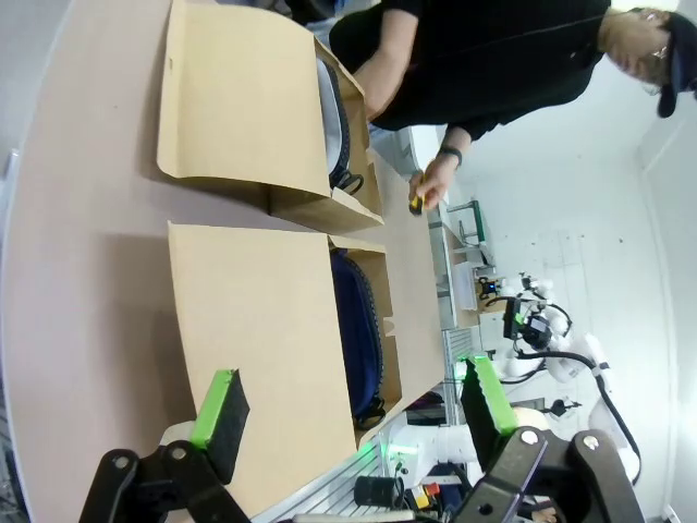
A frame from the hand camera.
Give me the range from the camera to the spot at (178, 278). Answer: 0.254 metres.
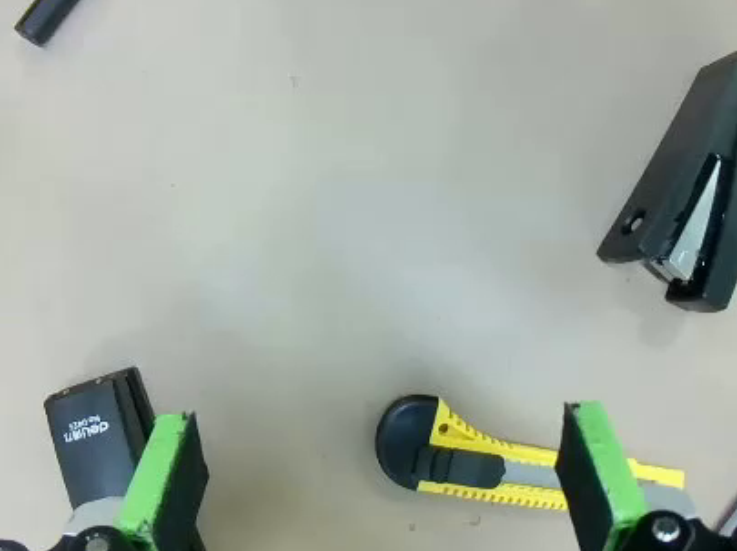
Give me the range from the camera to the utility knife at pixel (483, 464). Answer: 0.244 metres.
